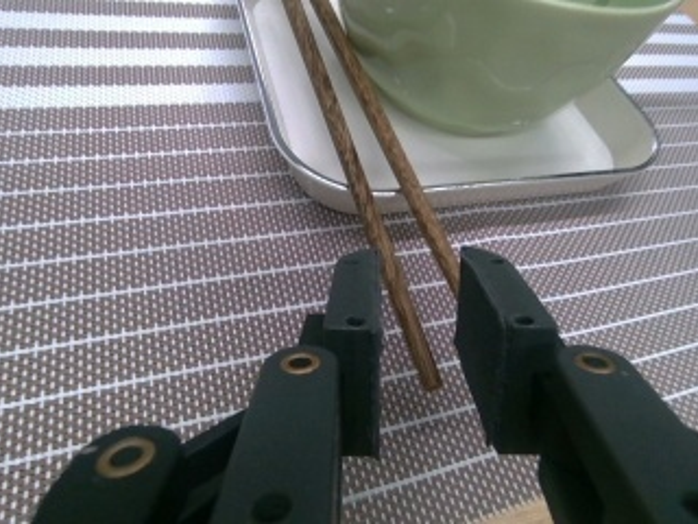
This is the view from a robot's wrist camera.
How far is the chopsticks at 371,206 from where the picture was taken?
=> 128 millimeters
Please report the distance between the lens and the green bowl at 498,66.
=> 139 millimeters
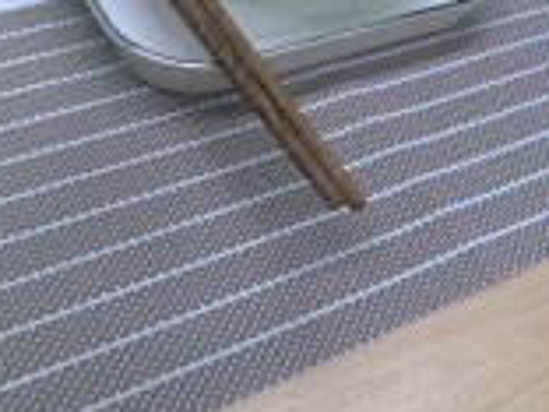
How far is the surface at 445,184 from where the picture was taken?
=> 231 millimeters
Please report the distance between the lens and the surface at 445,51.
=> 271 millimeters
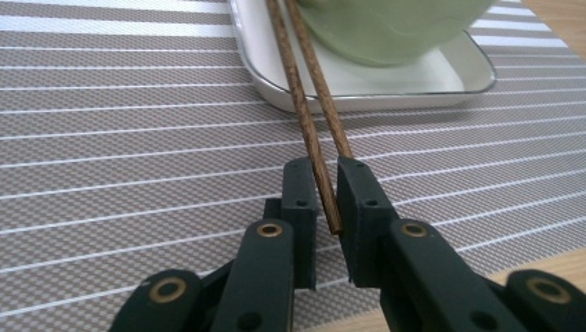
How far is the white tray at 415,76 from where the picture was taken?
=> 184 millimeters
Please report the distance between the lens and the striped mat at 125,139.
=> 122 millimeters
